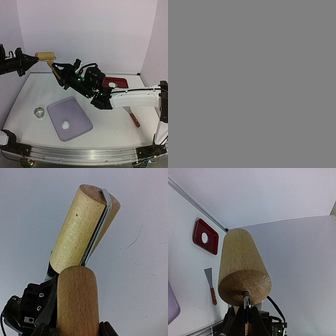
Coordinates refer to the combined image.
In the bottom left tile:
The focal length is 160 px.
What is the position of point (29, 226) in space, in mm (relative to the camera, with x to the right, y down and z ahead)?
(-210, -99, 570)

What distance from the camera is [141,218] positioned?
539 mm

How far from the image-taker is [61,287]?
9.6cm

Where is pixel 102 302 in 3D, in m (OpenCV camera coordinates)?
(0.065, 0.173, 0.518)

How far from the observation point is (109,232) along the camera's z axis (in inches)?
21.37

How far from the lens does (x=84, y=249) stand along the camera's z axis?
144 millimetres

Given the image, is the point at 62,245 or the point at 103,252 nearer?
the point at 62,245

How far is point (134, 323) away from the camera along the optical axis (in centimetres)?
50.1

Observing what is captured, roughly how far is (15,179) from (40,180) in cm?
12.7

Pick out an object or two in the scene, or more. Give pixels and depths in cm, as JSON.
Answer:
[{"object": "metal bracket", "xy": [94, 235], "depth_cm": 13.7}]

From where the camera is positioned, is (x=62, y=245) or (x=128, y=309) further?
(x=128, y=309)

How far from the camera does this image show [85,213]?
0.128 meters

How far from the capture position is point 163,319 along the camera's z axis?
0.491 metres

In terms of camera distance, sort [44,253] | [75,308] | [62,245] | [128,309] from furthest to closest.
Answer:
1. [44,253]
2. [128,309]
3. [62,245]
4. [75,308]

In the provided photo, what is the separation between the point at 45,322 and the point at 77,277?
12.4 cm

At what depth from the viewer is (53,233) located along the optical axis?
0.558 meters

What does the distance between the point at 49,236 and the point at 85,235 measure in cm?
44.2

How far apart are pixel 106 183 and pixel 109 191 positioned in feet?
0.115
